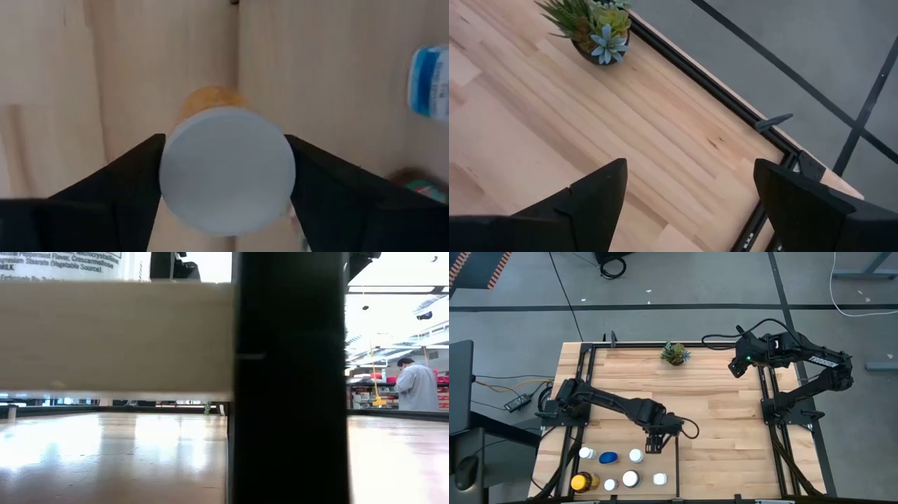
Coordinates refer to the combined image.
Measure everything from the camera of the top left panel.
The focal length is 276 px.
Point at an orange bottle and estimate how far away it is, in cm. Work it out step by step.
Pixel: (226, 169)
Endpoints: (164, 144), (294, 183)
Size in the image = √((294 − 164)² + (183 − 144)²) = 136 px
True size ≈ 4.4 cm
Distance from the camera = focal length × true size / size in the image = 276 × 4.4 / 136 = 8.9 cm
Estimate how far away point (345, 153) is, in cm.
21.4
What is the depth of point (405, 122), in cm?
20.9
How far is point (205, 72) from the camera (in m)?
0.239
